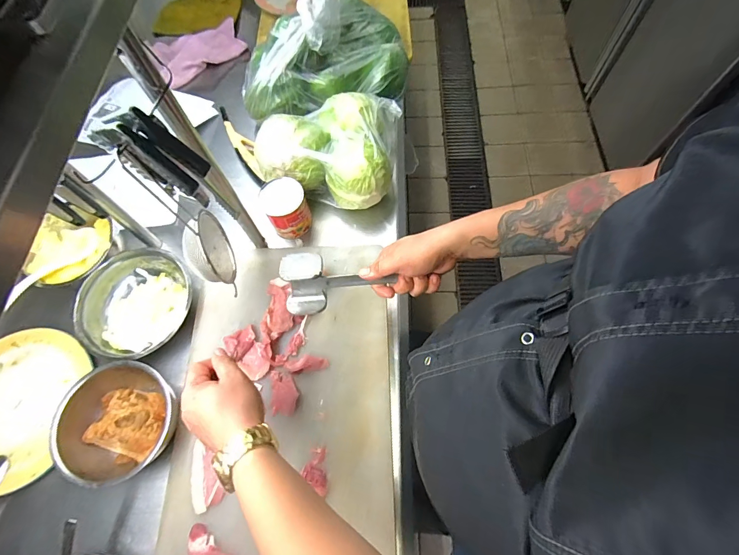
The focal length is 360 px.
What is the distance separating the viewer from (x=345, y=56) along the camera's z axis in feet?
2.634

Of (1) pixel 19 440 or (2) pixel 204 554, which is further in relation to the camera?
(1) pixel 19 440

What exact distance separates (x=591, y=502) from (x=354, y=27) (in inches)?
36.91

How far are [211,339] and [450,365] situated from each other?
48.9 cm

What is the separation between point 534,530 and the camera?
192mm

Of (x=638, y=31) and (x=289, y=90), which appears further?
(x=638, y=31)

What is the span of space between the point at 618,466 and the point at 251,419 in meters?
0.348

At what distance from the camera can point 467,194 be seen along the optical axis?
1.876 m

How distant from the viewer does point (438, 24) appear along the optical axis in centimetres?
239.0

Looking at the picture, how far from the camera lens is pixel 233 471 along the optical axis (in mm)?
369

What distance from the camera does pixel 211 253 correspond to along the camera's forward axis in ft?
1.991

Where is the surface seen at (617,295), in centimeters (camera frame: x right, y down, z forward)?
(13.7, 1.0, 19.9)

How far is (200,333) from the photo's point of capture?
0.658m

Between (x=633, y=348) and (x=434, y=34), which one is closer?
(x=633, y=348)

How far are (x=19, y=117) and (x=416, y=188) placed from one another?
1527 mm

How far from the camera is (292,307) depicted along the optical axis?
553 millimetres

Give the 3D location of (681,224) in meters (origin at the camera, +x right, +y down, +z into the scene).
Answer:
(0.173, -0.029, 0.199)

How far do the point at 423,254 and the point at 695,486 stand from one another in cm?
37.5

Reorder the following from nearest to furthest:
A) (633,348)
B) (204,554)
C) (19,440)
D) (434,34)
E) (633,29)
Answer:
(633,348) → (204,554) → (19,440) → (633,29) → (434,34)

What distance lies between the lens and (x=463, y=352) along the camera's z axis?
311 millimetres

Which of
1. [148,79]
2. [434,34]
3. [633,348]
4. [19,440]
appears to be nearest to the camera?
[633,348]

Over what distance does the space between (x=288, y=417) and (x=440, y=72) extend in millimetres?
2294

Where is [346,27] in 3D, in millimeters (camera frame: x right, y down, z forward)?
(-51, -561, 808)
